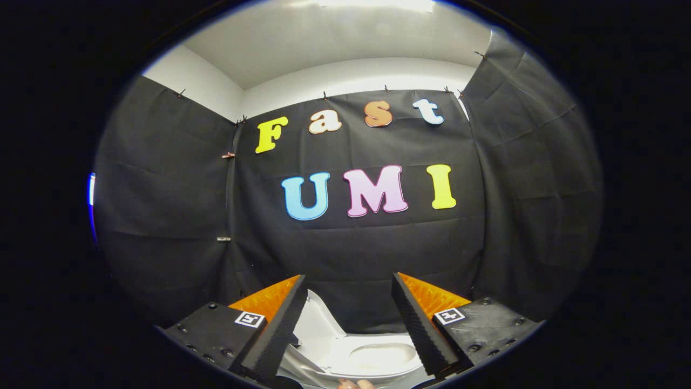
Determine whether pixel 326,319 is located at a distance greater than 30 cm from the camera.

Yes

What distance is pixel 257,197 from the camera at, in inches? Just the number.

44.7

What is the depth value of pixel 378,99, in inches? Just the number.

48.9

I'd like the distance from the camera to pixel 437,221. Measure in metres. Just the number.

0.915

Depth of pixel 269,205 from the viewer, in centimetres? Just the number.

110.2

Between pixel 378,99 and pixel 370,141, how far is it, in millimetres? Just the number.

539

